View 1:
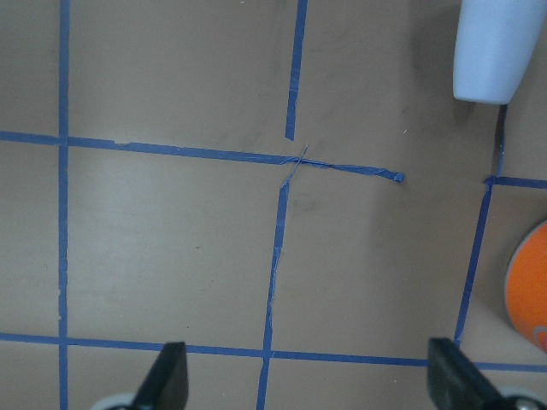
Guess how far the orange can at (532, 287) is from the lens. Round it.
The range from the camera to the orange can at (532, 287) is 17 inches.
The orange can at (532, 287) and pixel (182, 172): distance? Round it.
The segment joining the orange can at (532, 287) and pixel (182, 172) has a length of 16 inches.
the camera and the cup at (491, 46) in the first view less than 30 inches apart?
yes
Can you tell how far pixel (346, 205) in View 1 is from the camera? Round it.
From the lens, pixel (346, 205) in View 1 is about 18 inches away.
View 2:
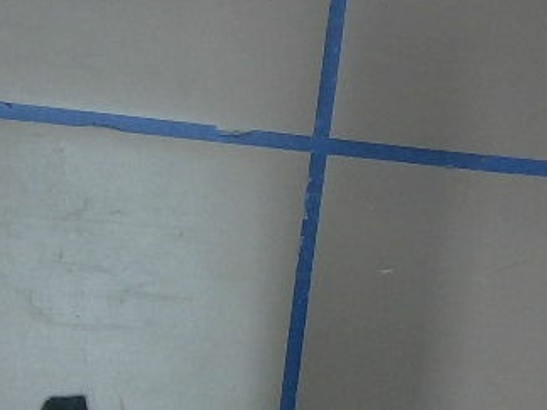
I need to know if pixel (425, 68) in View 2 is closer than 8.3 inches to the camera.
no
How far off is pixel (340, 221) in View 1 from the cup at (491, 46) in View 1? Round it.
The Euclidean distance from the cup at (491, 46) in View 1 to pixel (340, 221) in View 1 measures 9 inches.
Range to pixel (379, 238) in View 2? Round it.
Pixel (379, 238) in View 2 is at a depth of 19 inches.
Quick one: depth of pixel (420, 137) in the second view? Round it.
The depth of pixel (420, 137) in the second view is 19 inches.
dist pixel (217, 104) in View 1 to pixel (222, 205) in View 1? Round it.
Measured point to point, pixel (217, 104) in View 1 and pixel (222, 205) in View 1 are 4 inches apart.
